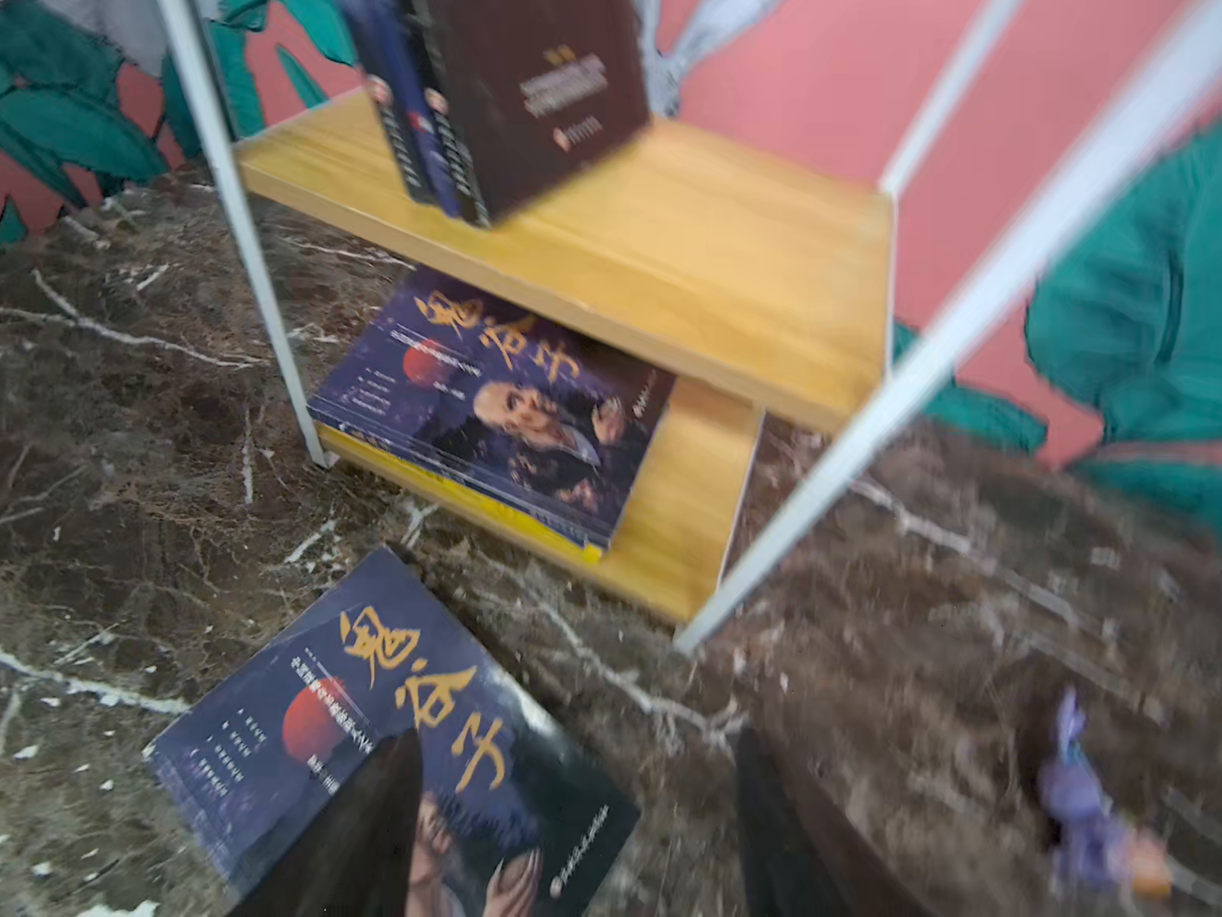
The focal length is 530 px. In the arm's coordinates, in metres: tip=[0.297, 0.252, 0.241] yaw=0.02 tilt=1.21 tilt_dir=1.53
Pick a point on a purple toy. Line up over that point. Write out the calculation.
Purple toy: at (1083, 814)
Spot straight below the gripper: (503, 893)
Gap right in the image ≈ 0.325 m
Gap up in the image ≈ 0.040 m
Image right, in the arm's axes = (cos(yaw), sin(yaw)) = (cos(0.02), sin(0.02)) = (1.000, 0.020)
Image up, in the arm's axes = (-sin(yaw), cos(yaw)) = (-0.020, 1.000)
Move = gap right * image right + gap up * image up = 0.325 * (1.000, 0.020) + 0.040 * (-0.020, 1.000) = (0.324, 0.046) m
New position = tip + move = (0.297, 0.252) + (0.324, 0.046) = (0.621, 0.298) m
Distance to move = sqrt(0.324^2 + 0.046^2) = 0.327 m
Lined up before moving (within 0.02 m)? 0.327 >= 0.02, so no
